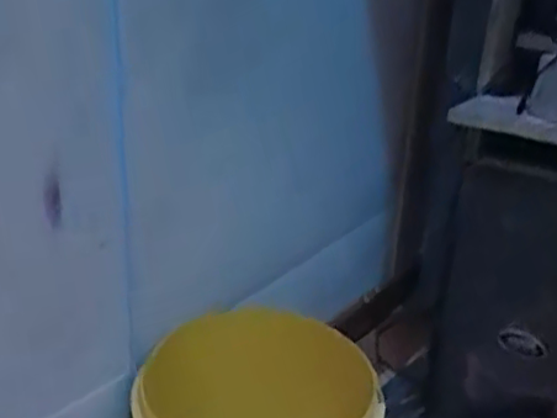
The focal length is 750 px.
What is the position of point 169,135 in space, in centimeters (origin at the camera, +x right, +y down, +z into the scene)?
(-11.5, -7.8, 79.2)

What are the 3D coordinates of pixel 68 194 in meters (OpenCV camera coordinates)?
(-0.212, -0.015, 0.753)

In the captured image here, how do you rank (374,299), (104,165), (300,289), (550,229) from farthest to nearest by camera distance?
1. (374,299)
2. (300,289)
3. (550,229)
4. (104,165)

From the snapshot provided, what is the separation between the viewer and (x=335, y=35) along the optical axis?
0.966 meters

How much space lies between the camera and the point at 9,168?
2.161ft

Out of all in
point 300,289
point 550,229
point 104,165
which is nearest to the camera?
point 104,165

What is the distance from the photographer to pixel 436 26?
1179mm

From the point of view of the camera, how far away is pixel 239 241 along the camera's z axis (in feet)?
3.523

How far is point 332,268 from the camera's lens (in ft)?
4.109

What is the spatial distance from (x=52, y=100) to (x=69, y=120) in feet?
0.174

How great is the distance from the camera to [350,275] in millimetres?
1295

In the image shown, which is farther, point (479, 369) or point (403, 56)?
point (403, 56)

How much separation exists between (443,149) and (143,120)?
22.34 inches

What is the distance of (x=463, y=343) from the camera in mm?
1113

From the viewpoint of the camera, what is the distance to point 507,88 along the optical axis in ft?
3.396

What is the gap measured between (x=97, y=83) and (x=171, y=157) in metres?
0.281

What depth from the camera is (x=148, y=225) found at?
0.898 meters

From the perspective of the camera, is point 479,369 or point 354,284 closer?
point 479,369

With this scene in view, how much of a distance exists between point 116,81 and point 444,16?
72.6 cm

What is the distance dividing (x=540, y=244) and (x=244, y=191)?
403 mm

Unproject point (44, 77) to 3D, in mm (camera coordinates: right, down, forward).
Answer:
(-152, -86, 489)

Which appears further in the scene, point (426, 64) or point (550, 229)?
point (426, 64)

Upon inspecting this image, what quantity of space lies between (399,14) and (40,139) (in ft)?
2.311
